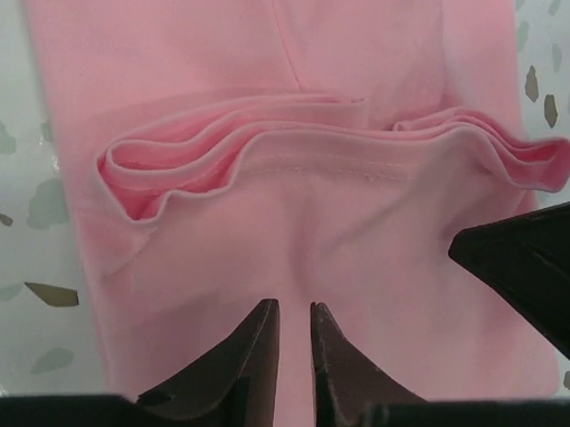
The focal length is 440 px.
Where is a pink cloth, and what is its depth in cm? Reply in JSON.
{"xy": [267, 138], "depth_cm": 16.2}
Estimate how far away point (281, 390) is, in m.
0.20
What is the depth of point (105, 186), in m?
0.14
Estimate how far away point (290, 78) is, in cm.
18.2
